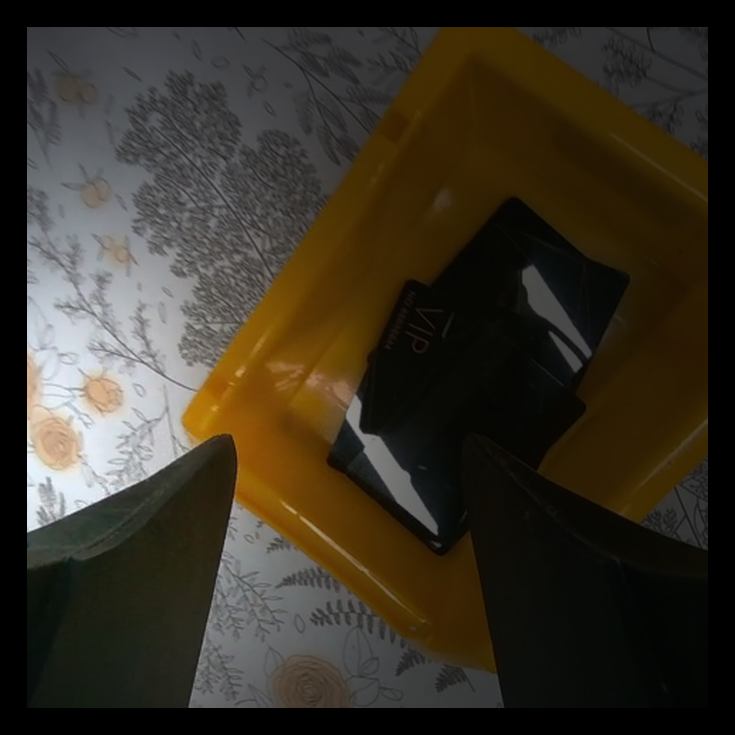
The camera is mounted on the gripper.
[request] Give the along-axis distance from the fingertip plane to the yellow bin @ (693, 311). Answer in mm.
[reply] 56 mm more.
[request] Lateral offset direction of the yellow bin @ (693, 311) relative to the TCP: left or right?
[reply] Right, no doubt.
